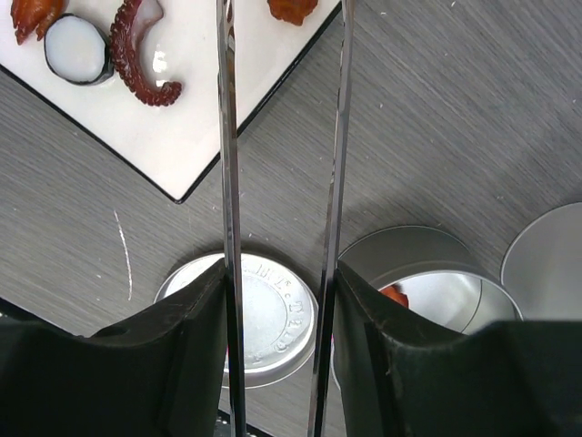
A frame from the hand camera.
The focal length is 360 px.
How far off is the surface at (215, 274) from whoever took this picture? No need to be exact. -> Estimated at 12 cm.
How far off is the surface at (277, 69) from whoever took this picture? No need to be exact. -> Estimated at 21 cm.
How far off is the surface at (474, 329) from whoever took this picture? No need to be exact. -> Estimated at 32 cm.
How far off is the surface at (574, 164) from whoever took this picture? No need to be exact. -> Estimated at 26 cm.
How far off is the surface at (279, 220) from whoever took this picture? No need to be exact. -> Estimated at 27 cm.
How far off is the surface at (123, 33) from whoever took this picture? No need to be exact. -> Estimated at 19 cm.
